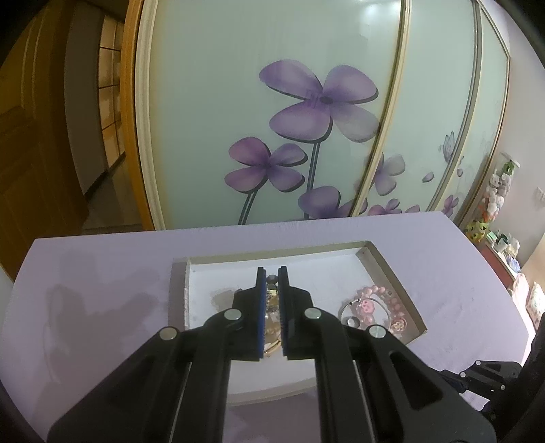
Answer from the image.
Q: Checking: how far is the spot at pixel x=265, y=43 from my camera right now? Measure in meters. No need to be exact. Leave out the unit.
A: 0.42
Q: What distance is there between the spot at pixel x=278, y=197 and the spot at pixel x=157, y=97? Measure in meters. No need to be exact. Leave out the unit.
A: 0.55
Q: Which is nearest the camera out of the spot at pixel x=278, y=197 and the spot at pixel x=220, y=235?
A: spot at pixel x=220, y=235
Q: From the camera, how far is the spot at pixel x=189, y=129? Measure in meters. No need to be exact. Leave out the unit.
A: 0.54
Q: distance from the spot at pixel x=189, y=129 to the spot at pixel x=254, y=213? Measure in meters. No need to be exact. Leave out the unit.
A: 0.40
